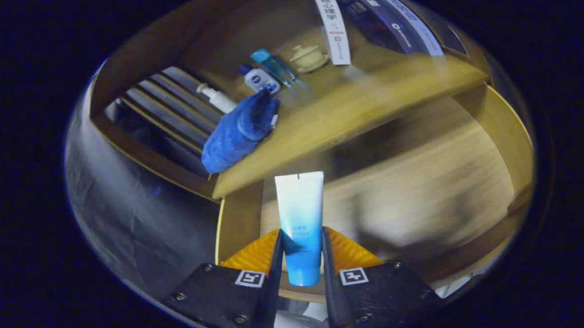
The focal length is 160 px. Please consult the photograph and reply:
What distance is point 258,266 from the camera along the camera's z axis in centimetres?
7.2

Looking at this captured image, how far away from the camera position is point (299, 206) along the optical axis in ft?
0.378

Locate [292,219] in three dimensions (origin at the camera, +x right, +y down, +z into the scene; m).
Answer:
(0.000, 0.048, 0.115)

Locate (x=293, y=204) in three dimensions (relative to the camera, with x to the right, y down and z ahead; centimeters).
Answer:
(0.1, 3.5, 11.6)

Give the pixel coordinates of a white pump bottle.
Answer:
[216,98]

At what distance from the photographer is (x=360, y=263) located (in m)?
0.066

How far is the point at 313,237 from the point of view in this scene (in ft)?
0.371

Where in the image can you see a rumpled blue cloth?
[238, 130]

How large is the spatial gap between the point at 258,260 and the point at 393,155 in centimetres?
22.0

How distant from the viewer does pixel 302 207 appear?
0.378 ft

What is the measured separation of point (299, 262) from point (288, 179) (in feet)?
0.273

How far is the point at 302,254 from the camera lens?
11.1cm

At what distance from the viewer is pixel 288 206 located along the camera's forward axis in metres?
0.116

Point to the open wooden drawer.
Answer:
(426,183)

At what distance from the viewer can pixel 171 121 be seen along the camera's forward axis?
0.302 meters

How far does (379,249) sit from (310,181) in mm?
146

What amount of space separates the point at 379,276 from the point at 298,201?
0.268 feet

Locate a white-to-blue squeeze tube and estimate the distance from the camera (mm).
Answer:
(299,222), 114 mm

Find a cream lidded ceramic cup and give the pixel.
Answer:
(308, 57)

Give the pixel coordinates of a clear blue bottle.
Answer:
(277, 66)
